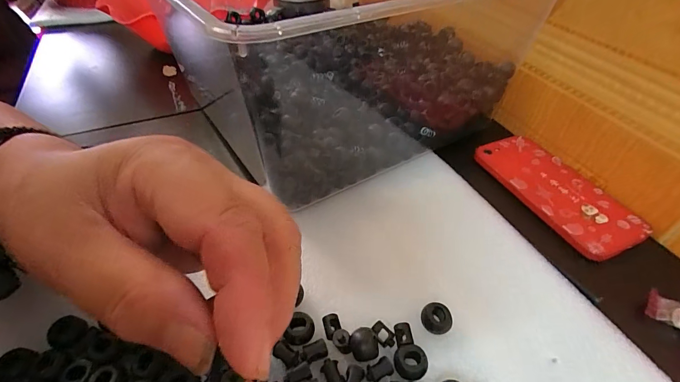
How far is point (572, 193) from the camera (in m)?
0.297
